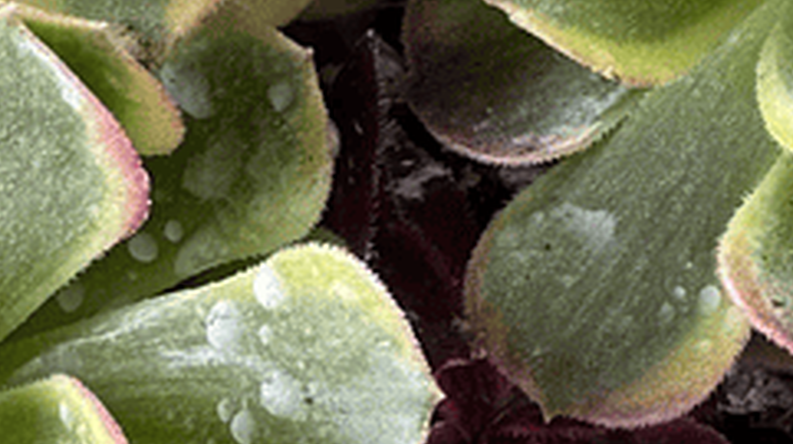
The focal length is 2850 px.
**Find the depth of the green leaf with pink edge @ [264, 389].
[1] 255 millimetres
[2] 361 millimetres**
[2] 361 millimetres

